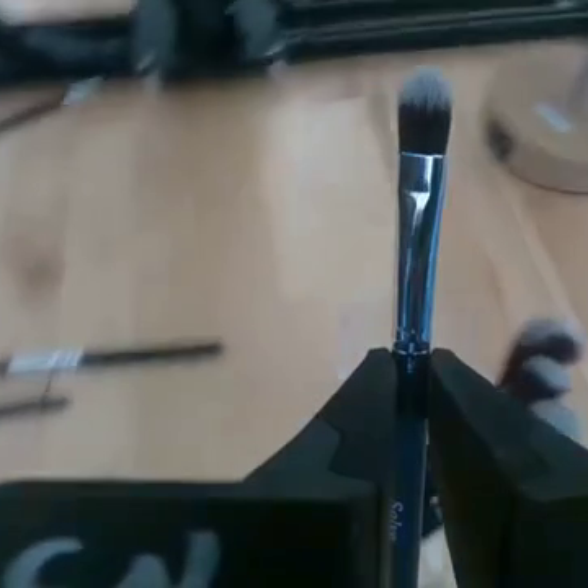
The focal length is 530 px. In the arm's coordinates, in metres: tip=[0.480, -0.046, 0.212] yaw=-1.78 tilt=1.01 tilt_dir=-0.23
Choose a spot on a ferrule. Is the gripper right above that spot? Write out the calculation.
Ferrule: at (407, 347)
Where the gripper would land: (370, 575)
Offset right in the image ~ -0.003 m
Offset up in the image ~ 0.003 m
Image right, in the arm's axes = (cos(yaw), sin(yaw)) = (cos(-1.78), sin(-1.78)) = (-0.208, -0.978)
Image up, in the arm's axes = (-sin(yaw), cos(yaw)) = (0.978, -0.208)
Move = offset right * image right + offset up * image up = -0.003 * (-0.208, -0.978) + 0.003 * (0.978, -0.208) = (0.004, 0.002) m
Target = tip + move = (0.480, -0.046) + (0.004, 0.002) = (0.484, -0.044) m
Distance to move = sqrt(0.004**2 + 0.002**2) = 0.004 m
Lined up (within 0.02 m)? 0.004 < 0.02, so yes
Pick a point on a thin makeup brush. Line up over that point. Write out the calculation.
Thin makeup brush: at (417, 213)
Where the gripper would land: (370, 575)
Offset right in the image ~ -0.001 m
Offset up in the image ~ 0.025 m
Image right, in the arm's axes = (cos(yaw), sin(yaw)) = (cos(-1.78), sin(-1.78)) = (-0.208, -0.978)
Image up, in the arm's axes = (-sin(yaw), cos(yaw)) = (0.978, -0.208)
Move = offset right * image right + offset up * image up = -0.001 * (-0.208, -0.978) + 0.025 * (0.978, -0.208) = (0.025, -0.004) m
Target = tip + move = (0.480, -0.046) + (0.025, -0.004) = (0.505, -0.050) m
Distance to move = sqrt(0.025**2 + (-0.004)**2) = 0.025 m
Lined up already (within 0.02 m)? 0.025 >= 0.02, so no
